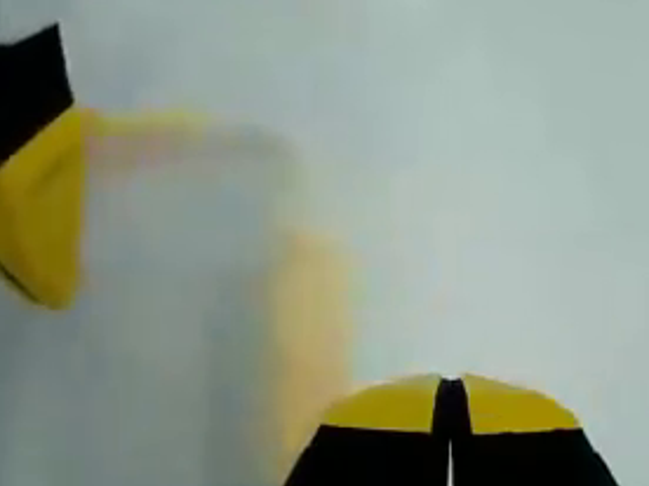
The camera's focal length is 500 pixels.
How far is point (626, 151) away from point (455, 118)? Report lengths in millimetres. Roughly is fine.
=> 108
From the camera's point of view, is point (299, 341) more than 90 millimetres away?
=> Yes
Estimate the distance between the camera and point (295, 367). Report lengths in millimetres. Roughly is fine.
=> 191
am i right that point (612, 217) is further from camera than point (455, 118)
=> No
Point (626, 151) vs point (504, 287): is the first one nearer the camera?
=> No
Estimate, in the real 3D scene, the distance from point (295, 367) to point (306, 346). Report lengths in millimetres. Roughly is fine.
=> 10
